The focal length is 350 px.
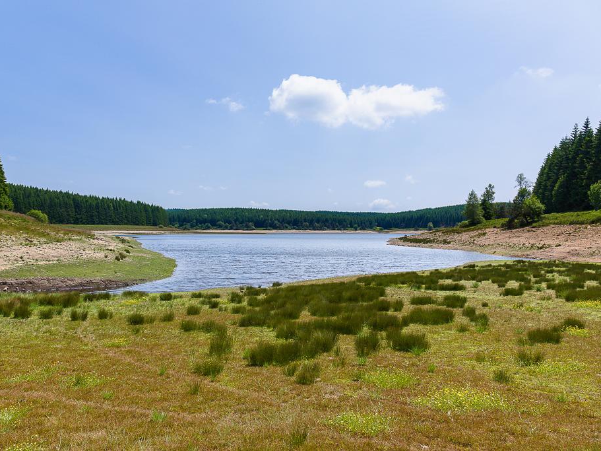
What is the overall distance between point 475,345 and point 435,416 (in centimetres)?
526

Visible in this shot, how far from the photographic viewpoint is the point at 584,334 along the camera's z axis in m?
11.5

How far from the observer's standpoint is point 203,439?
5.68 metres

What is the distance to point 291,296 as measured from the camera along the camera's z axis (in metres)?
20.9

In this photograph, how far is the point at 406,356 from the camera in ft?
33.0

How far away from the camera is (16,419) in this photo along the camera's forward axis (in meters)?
6.05

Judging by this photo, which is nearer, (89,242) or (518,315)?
(518,315)

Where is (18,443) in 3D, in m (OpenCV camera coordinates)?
(-4.41, 3.41, 5.38)

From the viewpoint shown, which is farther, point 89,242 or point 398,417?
point 89,242

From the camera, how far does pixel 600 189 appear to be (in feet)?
251

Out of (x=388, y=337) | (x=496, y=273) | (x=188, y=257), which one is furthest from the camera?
(x=188, y=257)

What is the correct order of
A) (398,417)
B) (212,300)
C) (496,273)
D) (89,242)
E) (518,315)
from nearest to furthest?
(398,417) < (518,315) < (212,300) < (496,273) < (89,242)

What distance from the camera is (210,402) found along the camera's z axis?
719 centimetres

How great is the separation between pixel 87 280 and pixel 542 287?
106 ft

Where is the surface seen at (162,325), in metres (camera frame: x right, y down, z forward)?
(-5.73, 4.14, 14.37)

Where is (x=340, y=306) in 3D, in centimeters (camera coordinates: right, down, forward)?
(202, 407, 1762)

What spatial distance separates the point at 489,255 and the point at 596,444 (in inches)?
2467

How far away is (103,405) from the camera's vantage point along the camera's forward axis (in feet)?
22.7

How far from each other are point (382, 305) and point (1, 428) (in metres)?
14.7

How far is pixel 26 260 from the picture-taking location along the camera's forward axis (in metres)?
29.9

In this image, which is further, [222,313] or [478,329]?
[222,313]

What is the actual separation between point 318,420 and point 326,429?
0.29 metres

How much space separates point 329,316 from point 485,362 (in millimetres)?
7612
